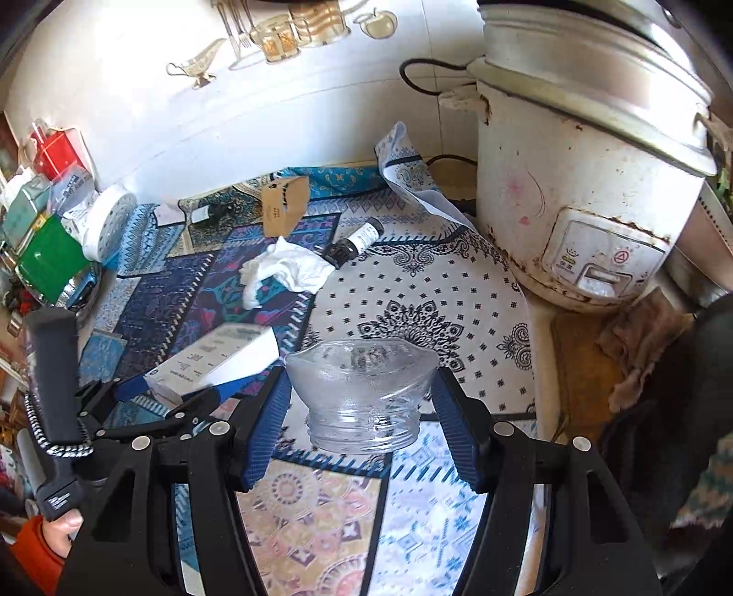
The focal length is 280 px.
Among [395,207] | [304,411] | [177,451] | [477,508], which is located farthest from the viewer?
[395,207]

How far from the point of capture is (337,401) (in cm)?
10.1

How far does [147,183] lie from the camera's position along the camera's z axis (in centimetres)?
45.7

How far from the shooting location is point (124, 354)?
33.1 centimetres

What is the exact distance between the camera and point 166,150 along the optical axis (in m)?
0.39

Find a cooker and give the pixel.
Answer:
(591, 184)

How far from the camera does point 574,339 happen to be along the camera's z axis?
0.662 feet

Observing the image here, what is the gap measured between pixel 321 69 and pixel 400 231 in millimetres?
250

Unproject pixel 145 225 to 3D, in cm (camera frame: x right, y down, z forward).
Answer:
(-48.3, -17.6, 48.9)

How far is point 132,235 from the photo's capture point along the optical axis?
461mm

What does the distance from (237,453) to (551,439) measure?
22.8 centimetres

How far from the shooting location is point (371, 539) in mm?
160

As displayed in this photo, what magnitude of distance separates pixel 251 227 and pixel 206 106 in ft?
0.76

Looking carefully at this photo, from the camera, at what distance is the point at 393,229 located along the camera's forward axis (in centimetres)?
34.9

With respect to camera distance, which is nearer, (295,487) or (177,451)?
(177,451)

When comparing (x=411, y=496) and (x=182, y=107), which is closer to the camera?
(x=411, y=496)

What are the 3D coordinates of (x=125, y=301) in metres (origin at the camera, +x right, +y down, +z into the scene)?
(-0.454, -0.003, 0.412)

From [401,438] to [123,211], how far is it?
0.71 m
